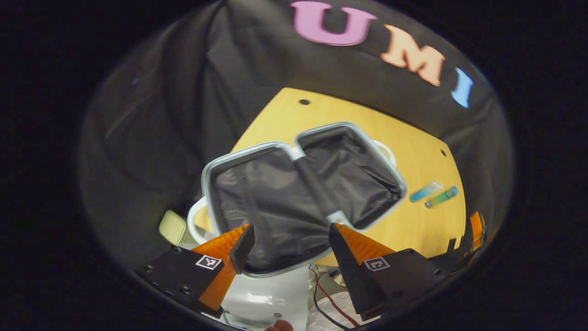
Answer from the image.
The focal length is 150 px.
Taking depth into account, the point at 410,144 and the point at 317,136 are 48.1 centimeters apart.
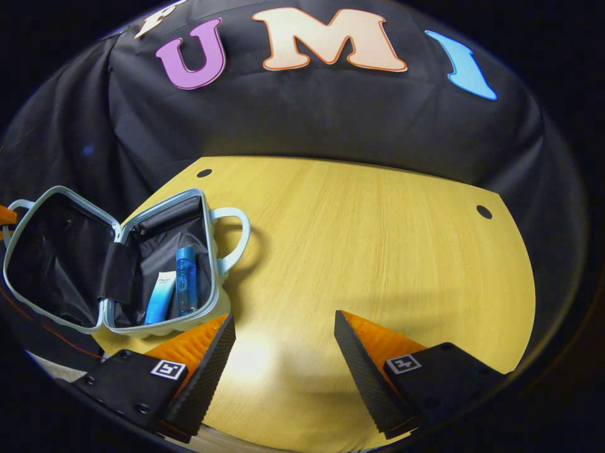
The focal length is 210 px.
Taking depth into account, the point at 363,294 and the point at 312,358 are 13.4 centimeters apart.
